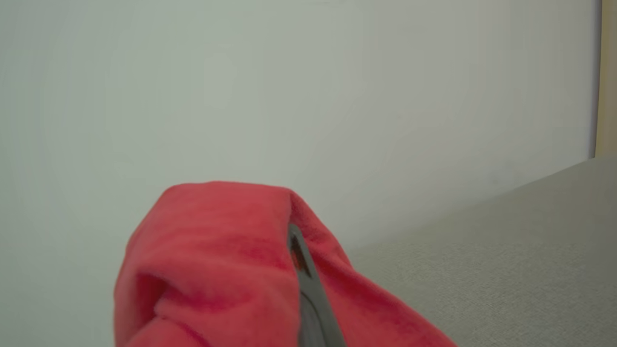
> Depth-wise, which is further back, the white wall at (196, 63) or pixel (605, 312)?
white wall at (196, 63)
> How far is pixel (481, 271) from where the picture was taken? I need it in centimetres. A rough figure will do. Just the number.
38
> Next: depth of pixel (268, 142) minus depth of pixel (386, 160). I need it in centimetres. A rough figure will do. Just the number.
-11
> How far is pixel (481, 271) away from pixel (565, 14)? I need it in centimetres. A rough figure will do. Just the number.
97
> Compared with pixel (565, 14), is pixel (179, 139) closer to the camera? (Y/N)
Y
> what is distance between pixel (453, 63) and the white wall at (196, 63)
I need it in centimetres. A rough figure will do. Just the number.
64
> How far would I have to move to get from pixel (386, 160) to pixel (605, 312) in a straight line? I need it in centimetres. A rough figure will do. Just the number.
56
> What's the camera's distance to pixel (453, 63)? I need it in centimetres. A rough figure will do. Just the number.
84
